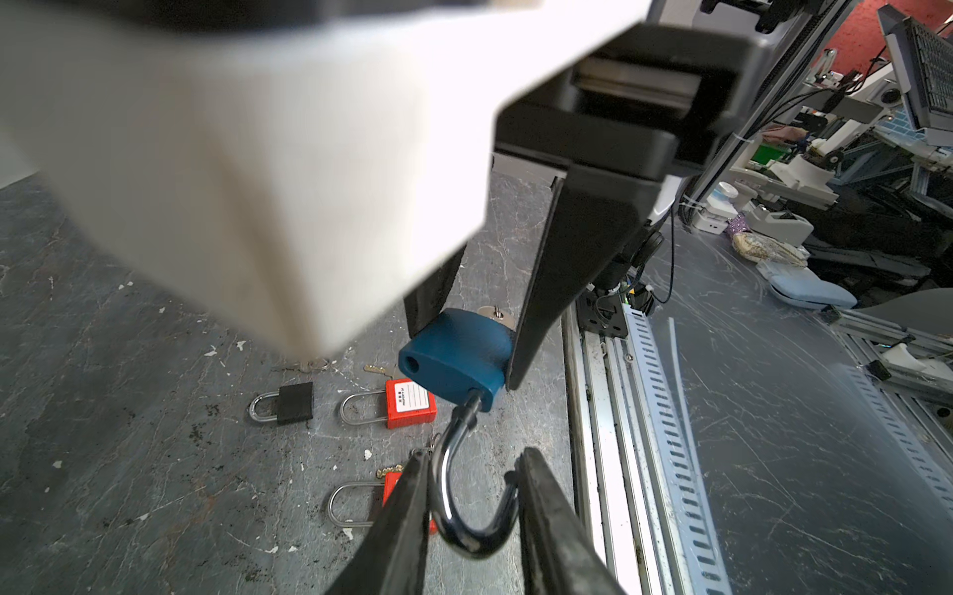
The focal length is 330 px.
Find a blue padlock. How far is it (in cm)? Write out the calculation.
Pixel: (454, 358)
Endpoints: (418, 334), (505, 377)
Size in pixels = √((505 − 418)² + (377 − 334)²) = 97 px
True size ≈ 3.5 cm
Depth = focal length × true size / size in pixels = 330 × 3.5 / 97 = 11.9 cm
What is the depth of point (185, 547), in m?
0.23
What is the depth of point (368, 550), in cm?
6.5
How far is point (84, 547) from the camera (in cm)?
22.2
